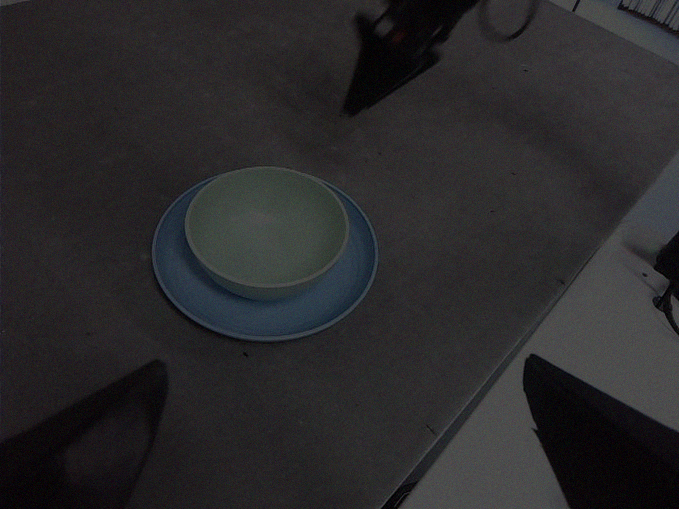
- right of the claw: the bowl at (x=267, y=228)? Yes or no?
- no
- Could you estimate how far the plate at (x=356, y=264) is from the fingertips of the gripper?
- 33 cm
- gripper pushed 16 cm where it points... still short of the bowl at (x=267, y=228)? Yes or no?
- yes
